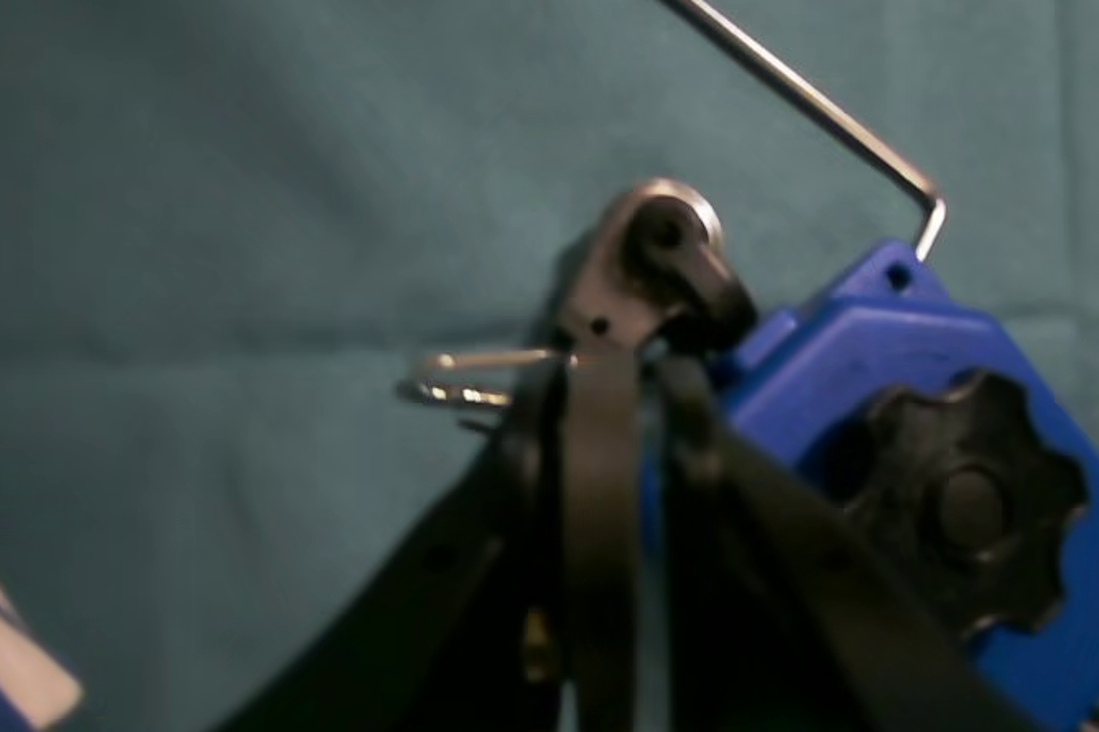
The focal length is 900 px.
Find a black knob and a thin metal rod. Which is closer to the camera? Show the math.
Black knob: at (966, 499), depth ≈ 19.5 cm
Thin metal rod: at (811, 104), depth ≈ 24.9 cm
Compare the depths: 19.5 < 24.9
Answer: black knob
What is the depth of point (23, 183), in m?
0.19
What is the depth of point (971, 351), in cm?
21.9
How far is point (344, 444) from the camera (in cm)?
21.0
